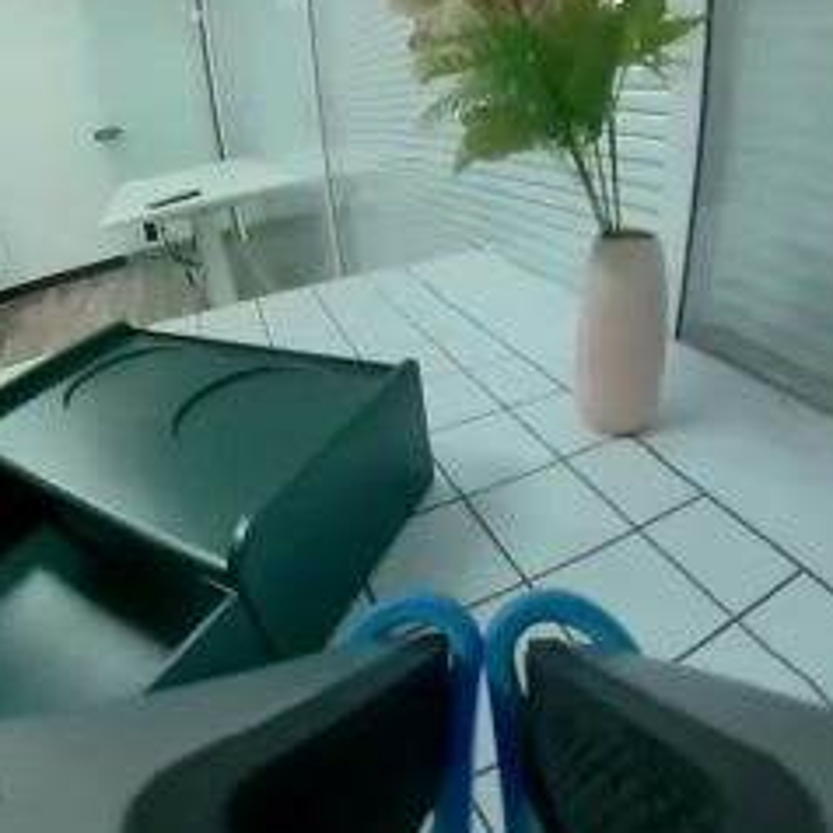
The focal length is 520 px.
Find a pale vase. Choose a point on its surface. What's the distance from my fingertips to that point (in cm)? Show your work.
Where the fingertips would meet: pixel (462, 624), depth ≈ 10.7 cm
Pale vase: pixel (624, 278), depth ≈ 28.7 cm
Forward = object depth - fingertip depth = 28.7 - 10.7 = 18.0 cm
Right of the fingertips ≈ 7.9 cm
Down from the fingertips ≈ -10.8 cm
Total distance = √(forward² + right² + down²) = √(18.0² + 7.9² + (-10.8)²) = 22.4 cm
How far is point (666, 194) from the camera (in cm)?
44.3
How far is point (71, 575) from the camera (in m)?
0.230
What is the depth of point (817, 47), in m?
0.302
